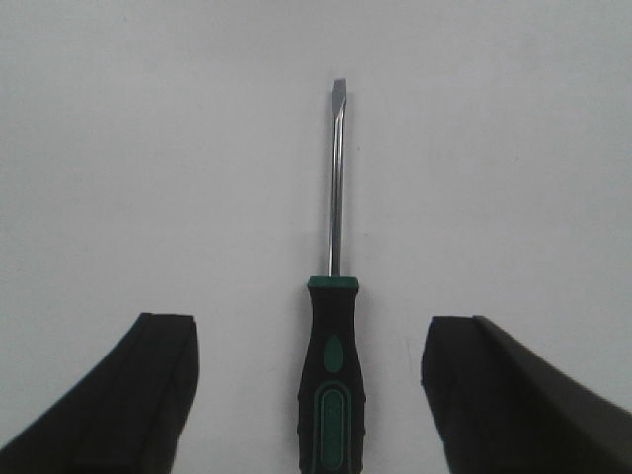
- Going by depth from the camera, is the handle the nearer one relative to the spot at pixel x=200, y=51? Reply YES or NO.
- YES.
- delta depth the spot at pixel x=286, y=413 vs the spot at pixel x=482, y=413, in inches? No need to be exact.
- Roughly 7 inches farther from the camera.
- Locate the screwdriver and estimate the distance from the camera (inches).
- x=333, y=238, 10 inches
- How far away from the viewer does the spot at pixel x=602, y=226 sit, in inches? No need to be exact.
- I'd say 10 inches.
